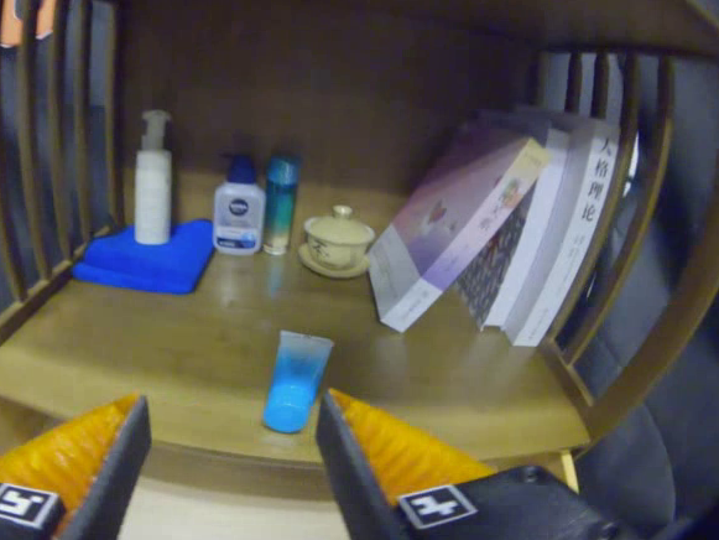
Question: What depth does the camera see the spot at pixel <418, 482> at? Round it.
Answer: Around 9 cm.

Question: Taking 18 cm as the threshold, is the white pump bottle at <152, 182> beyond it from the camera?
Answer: Yep.

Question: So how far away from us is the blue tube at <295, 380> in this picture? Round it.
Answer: Around 26 cm.

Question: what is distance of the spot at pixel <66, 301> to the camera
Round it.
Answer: Around 31 cm.

